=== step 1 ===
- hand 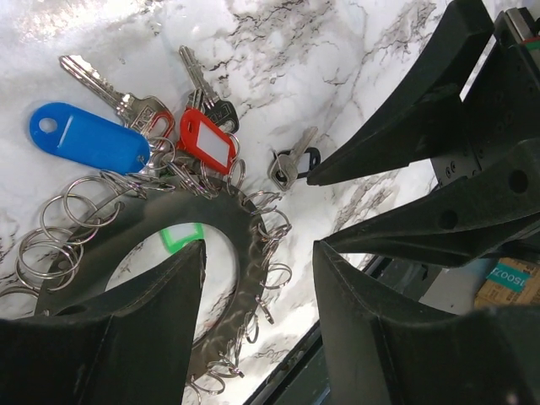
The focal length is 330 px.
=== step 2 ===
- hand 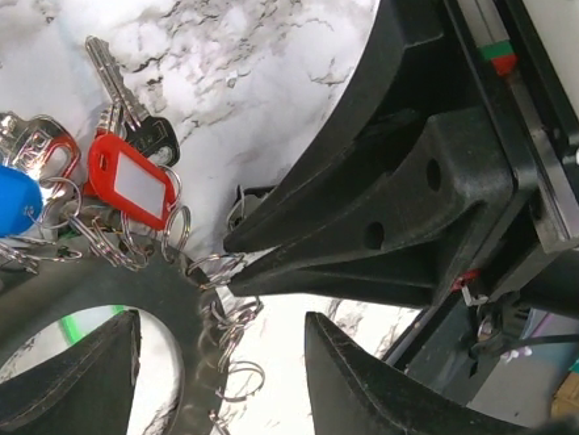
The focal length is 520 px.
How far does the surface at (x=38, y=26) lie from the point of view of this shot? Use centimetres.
15.3 centimeters from the camera.
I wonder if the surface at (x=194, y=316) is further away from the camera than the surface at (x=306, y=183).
Yes.
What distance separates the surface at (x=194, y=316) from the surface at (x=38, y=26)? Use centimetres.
My estimate is 12.2 centimeters.
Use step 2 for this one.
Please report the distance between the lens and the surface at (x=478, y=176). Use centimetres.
Estimated at 11.3 centimeters.
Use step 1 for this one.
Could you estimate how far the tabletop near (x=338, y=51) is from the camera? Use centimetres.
Depth: 24.3 centimeters.
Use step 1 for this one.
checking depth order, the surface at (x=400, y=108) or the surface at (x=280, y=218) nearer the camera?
The surface at (x=400, y=108) sits closer.
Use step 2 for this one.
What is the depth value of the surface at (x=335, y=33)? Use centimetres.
Roughly 25.8 centimeters.
